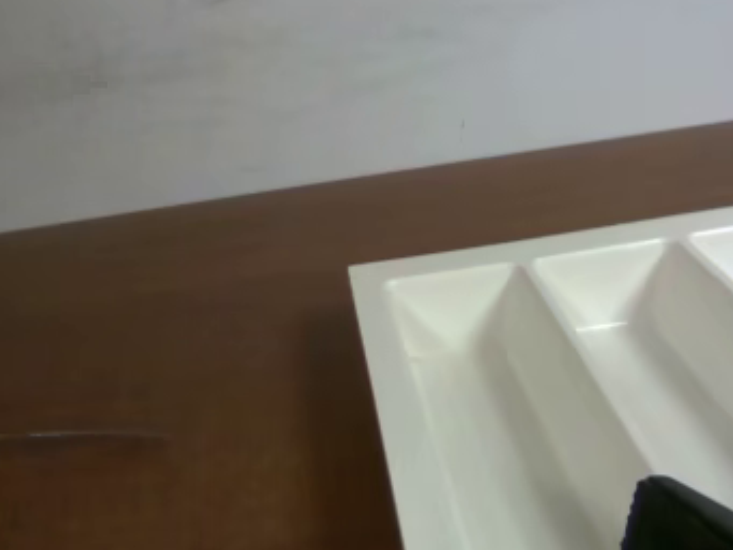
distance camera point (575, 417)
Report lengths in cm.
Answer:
31.1 centimeters from the camera.
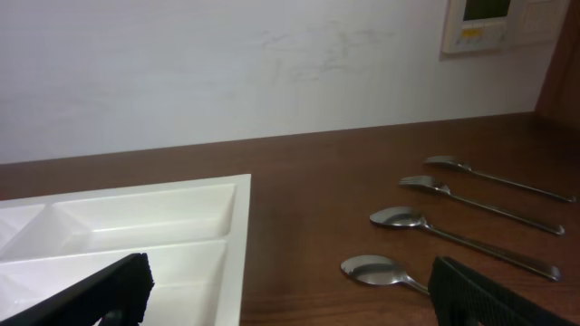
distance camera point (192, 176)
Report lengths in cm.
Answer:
51.2 centimeters from the camera.
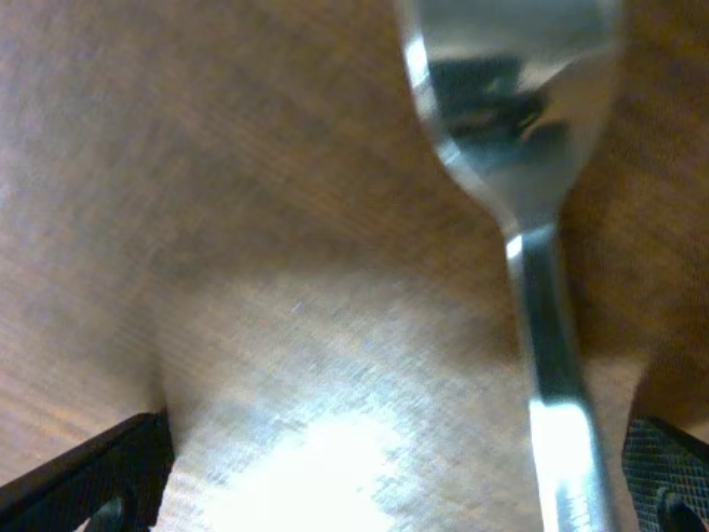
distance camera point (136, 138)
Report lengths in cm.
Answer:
8.5 centimeters from the camera.
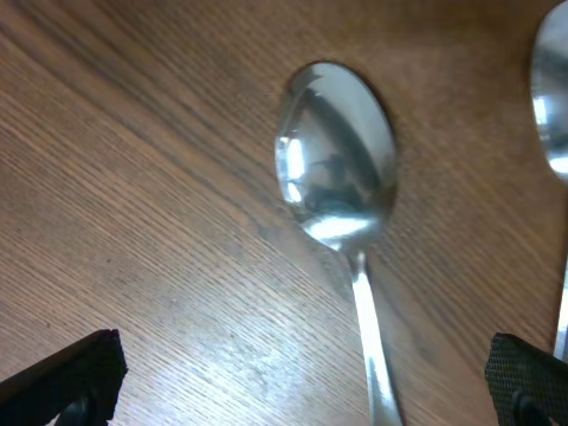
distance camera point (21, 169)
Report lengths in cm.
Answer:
15.0 centimeters from the camera.
